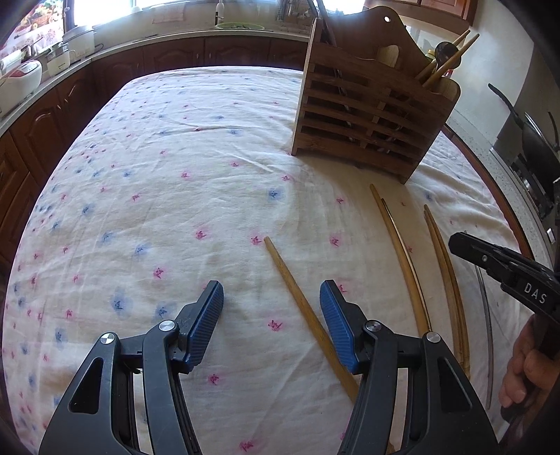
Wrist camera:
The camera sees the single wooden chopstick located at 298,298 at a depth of 5.0 in.
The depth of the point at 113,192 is 6.1 in.
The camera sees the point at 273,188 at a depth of 7.0 in.
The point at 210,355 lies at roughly 4.0 in from the camera.
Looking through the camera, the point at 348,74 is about 5.3 in away.
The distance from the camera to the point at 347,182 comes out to 7.7 in.
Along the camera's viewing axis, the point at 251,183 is 7.0 in out.
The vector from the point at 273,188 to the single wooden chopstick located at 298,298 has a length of 3.6 in.
